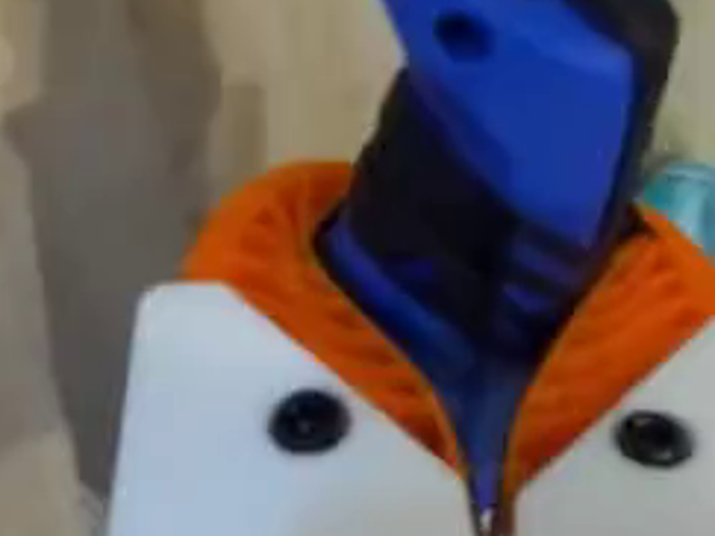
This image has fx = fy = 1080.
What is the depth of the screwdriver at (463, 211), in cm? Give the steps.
Real size ≈ 4.1 cm
Endpoints: (355, 184), (612, 250)
Size in pixels = sqrt((612 - 355)^2 + (250 - 184)^2) = 265 px
Distance from the camera = focal length * real size / size in pixels = 1080 * 4.1 / 265 = 16.7 cm
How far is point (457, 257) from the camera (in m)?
0.164
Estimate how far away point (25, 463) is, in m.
0.256
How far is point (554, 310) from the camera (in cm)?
16.5
